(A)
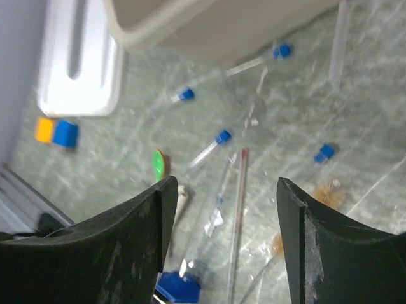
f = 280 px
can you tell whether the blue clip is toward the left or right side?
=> Right.
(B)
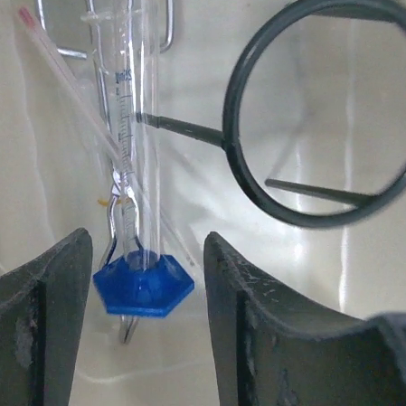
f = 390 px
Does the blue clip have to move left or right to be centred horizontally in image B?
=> Right.
